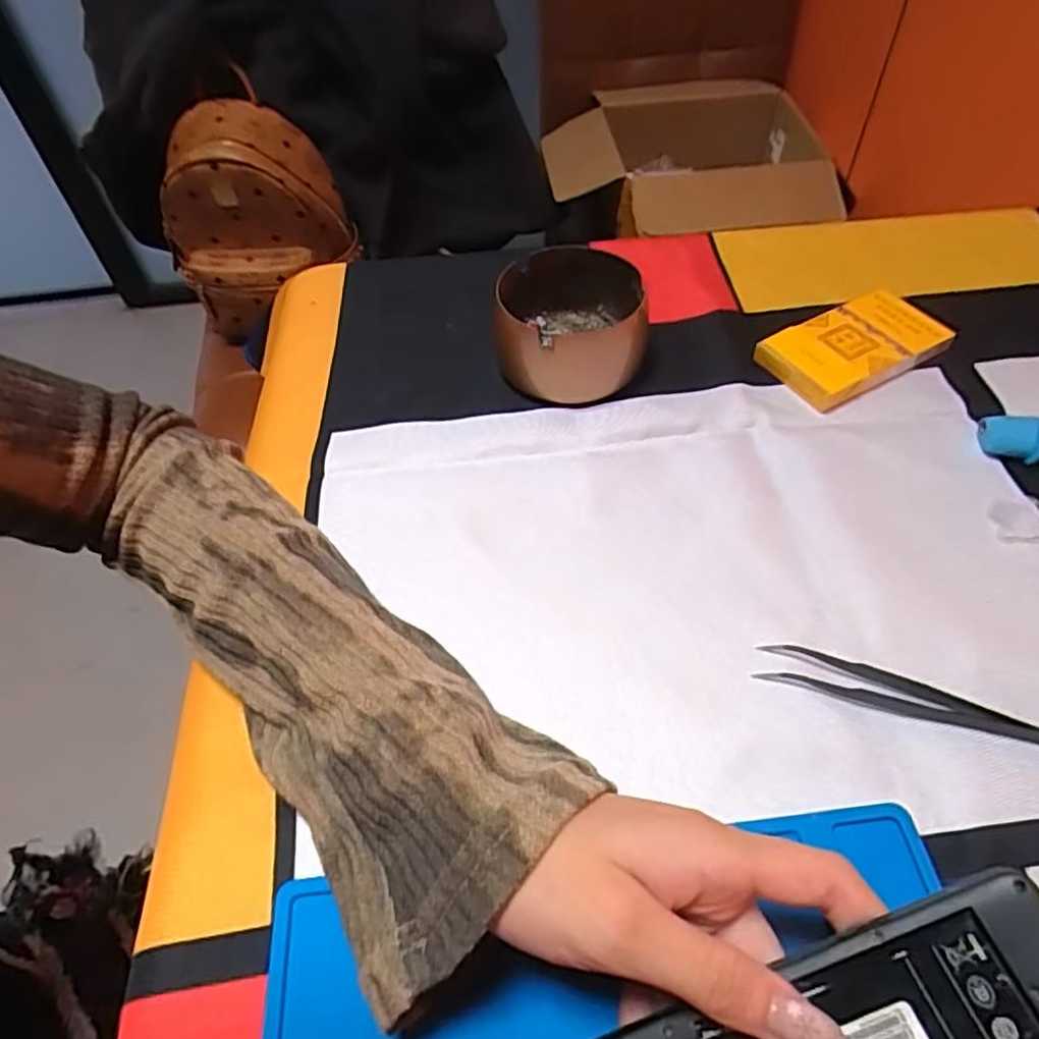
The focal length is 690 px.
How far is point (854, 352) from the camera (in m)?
0.397
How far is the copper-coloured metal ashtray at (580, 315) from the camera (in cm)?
40.4
